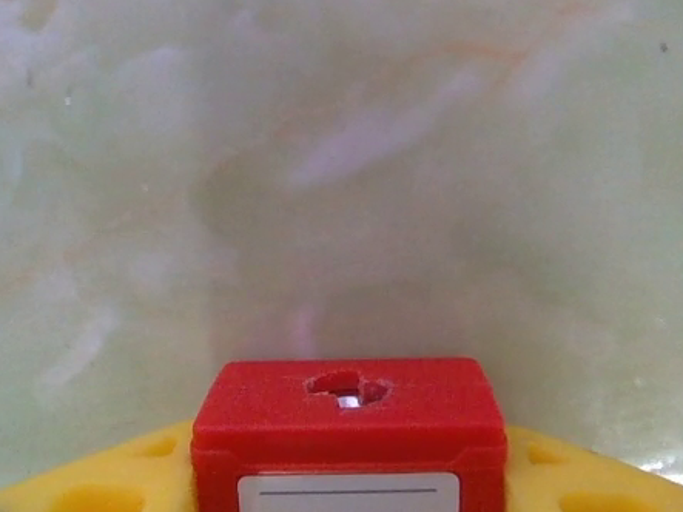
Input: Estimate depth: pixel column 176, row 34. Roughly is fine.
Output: Maybe 3 inches.
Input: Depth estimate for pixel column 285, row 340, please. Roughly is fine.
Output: Estimated at 4 inches.
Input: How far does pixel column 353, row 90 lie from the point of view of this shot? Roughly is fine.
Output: 3 inches.
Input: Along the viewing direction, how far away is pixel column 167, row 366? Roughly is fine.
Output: The camera is 4 inches from pixel column 167, row 366.
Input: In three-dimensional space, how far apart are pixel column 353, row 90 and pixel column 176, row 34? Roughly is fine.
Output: Estimated: 1 inch.
